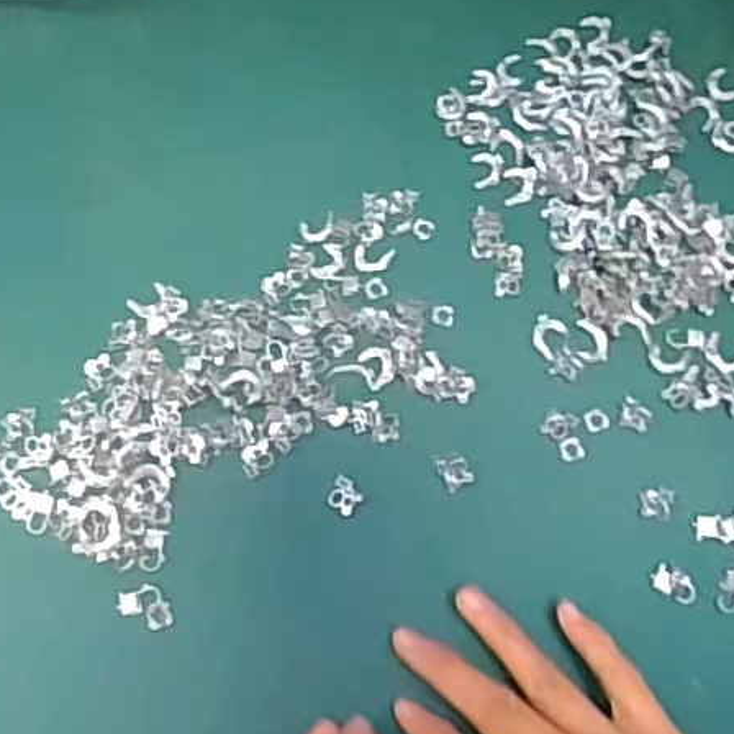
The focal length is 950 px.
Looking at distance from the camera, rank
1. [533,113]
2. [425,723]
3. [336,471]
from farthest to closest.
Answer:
1. [533,113]
2. [336,471]
3. [425,723]

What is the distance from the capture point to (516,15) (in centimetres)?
49.4

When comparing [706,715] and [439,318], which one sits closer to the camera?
[706,715]

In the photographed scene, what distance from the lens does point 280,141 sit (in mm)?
462

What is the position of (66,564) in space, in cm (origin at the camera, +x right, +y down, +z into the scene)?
(-12.1, 7.8, 38.3)

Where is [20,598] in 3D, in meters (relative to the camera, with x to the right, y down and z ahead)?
(-0.138, 0.091, 0.379)

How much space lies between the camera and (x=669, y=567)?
1.329 feet

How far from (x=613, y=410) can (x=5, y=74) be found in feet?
1.118

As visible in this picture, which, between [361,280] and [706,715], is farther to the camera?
[361,280]

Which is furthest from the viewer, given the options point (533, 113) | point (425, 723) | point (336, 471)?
point (533, 113)

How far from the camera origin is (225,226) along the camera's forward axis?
0.445m

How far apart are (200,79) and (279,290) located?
12.8cm

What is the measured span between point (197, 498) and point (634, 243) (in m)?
0.233

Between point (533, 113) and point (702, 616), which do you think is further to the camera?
point (533, 113)

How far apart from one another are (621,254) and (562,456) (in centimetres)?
10.0

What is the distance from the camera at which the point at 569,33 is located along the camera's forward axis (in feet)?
1.619

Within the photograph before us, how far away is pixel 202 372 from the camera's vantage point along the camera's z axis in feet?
1.350

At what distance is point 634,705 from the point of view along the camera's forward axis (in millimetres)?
361

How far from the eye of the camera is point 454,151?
1.526 ft

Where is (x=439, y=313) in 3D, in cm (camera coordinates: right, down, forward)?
(3.2, -2.6, 43.5)

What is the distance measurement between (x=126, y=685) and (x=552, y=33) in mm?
374

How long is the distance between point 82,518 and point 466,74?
0.938 ft

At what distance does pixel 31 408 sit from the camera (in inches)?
15.92
